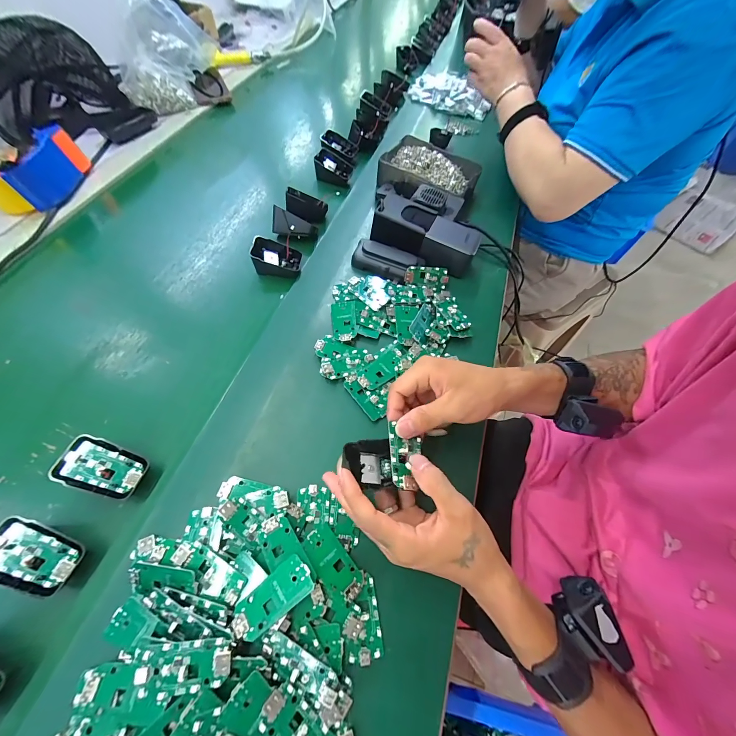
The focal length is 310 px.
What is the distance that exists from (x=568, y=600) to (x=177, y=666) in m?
0.30

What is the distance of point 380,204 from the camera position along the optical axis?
0.46m

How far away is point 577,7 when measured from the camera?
1037mm

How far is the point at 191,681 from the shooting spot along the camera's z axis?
22.7 cm

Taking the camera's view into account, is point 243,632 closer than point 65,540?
Yes

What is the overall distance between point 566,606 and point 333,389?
0.968ft

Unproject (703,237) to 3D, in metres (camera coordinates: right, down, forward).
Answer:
(1.789, -0.699, 1.669)

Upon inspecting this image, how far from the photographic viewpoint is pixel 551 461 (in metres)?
0.40

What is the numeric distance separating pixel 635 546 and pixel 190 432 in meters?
0.47

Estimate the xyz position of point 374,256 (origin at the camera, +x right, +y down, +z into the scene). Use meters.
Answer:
(0.009, -0.163, 0.456)

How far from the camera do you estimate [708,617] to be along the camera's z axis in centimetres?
21.2

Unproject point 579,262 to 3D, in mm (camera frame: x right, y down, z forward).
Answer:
(447, -222, 661)

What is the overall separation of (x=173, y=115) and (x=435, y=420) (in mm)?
874

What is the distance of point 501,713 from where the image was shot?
0.42 m

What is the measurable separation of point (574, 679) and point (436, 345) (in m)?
0.32

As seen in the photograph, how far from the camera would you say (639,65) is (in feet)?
1.37

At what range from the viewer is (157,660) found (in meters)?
0.23

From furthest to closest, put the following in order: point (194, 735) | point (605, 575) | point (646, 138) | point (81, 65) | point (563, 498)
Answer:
point (81, 65), point (646, 138), point (563, 498), point (605, 575), point (194, 735)

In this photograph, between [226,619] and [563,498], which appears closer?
[226,619]

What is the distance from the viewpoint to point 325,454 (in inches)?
13.58

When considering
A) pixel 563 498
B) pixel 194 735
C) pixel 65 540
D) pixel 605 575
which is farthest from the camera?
pixel 563 498

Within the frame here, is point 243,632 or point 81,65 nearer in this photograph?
point 243,632

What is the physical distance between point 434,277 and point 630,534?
1.210 feet
